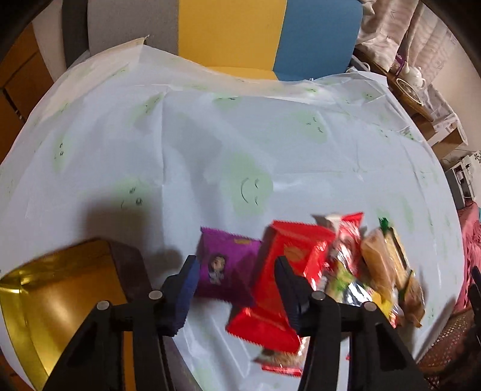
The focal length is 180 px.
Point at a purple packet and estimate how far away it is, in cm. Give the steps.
Pixel: (227, 268)
Edges: (222, 300), (230, 233)
Size in pixels = sqrt((230 - 222)^2 + (300 - 233)^2) = 67 px
Real size ≈ 5.7 cm
Depth = focal length * real size / size in pixels = 180 * 5.7 / 67 = 15.3 cm
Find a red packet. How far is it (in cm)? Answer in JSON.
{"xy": [268, 287], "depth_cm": 13.7}
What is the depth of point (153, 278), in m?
0.14
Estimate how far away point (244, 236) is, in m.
0.16
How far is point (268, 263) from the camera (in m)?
0.15
